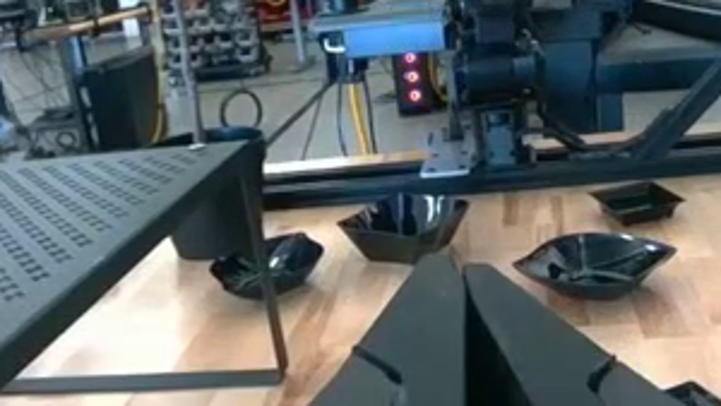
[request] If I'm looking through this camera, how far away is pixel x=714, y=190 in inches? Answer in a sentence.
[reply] Its depth is about 30.7 inches.
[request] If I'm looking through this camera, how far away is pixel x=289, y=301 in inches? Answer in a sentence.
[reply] Its depth is about 26.8 inches.
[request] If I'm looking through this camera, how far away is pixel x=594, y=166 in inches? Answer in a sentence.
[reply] Its depth is about 33.8 inches.
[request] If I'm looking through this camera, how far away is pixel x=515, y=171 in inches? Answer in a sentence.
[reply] Its depth is about 34.8 inches.
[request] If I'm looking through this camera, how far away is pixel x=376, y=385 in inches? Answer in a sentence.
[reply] Its depth is about 2.8 inches.
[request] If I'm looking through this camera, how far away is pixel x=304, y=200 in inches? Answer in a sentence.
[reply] Its depth is about 39.0 inches.
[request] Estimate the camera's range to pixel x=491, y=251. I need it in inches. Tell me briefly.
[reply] Approximately 29.5 inches.
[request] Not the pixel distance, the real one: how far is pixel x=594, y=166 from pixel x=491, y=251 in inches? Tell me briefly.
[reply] roughly 7.7 inches
